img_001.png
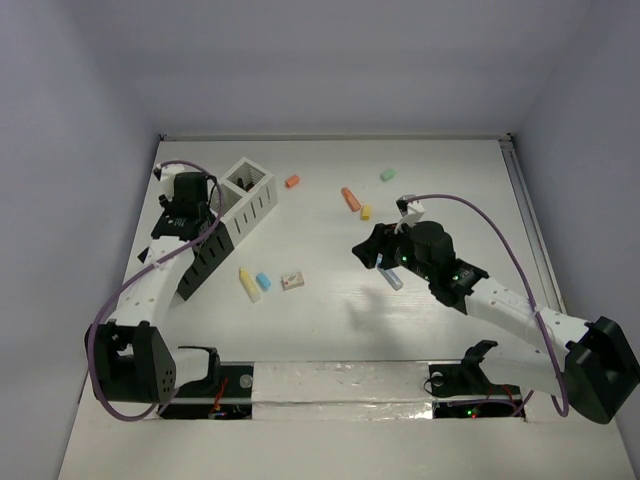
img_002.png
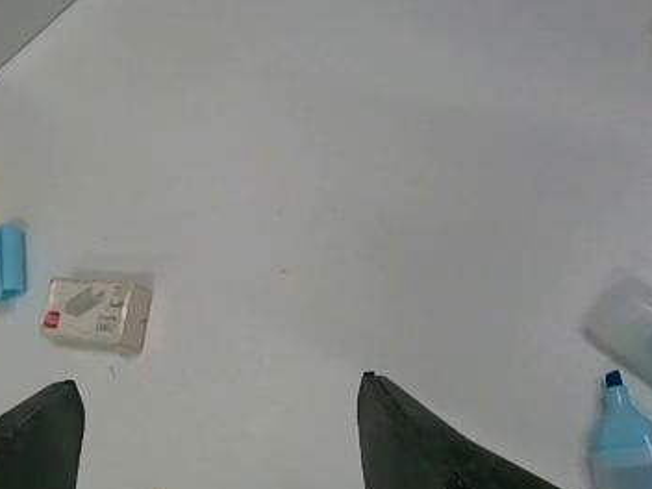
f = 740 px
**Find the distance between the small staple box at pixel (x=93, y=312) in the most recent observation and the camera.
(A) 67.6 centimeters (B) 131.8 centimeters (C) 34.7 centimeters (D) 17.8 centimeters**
(C) 34.7 centimeters

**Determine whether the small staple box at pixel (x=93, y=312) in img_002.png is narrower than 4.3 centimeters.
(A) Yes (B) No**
(A) Yes

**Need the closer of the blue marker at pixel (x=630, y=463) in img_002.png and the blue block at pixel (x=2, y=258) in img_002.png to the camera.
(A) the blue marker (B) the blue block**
(A) the blue marker

